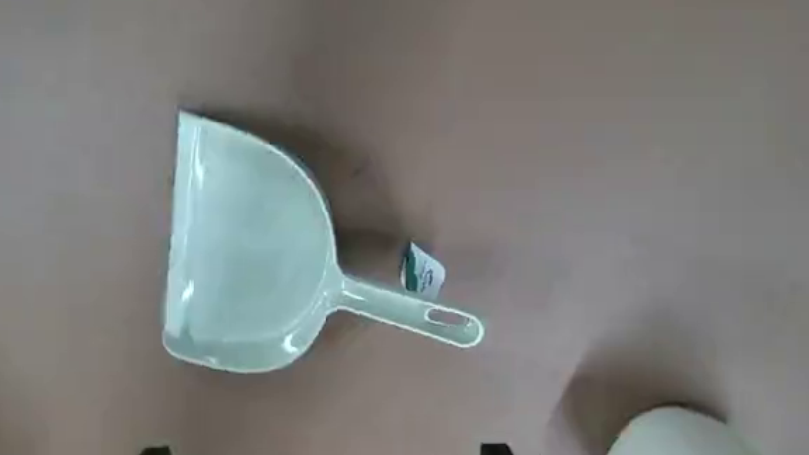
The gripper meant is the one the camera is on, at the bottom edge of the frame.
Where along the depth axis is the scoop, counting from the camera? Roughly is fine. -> I'd say 0.52 metres.
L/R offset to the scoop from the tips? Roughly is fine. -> 0.10 metres to the left to line up with the scoop.
